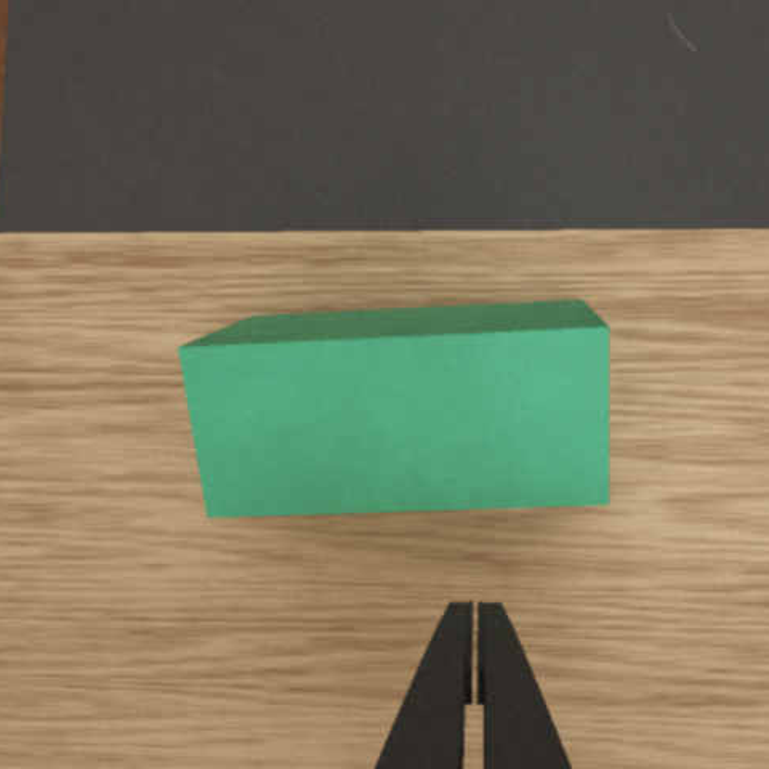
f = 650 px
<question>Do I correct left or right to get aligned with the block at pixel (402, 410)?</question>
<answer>Left.</answer>
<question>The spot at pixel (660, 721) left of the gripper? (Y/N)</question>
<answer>N</answer>
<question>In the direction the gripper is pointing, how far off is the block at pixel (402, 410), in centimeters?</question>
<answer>4.3 cm.</answer>
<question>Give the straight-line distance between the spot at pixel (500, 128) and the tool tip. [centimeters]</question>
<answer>Estimated at 17.3 cm.</answer>
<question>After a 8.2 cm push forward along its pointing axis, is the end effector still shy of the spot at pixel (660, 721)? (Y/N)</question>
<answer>Y</answer>
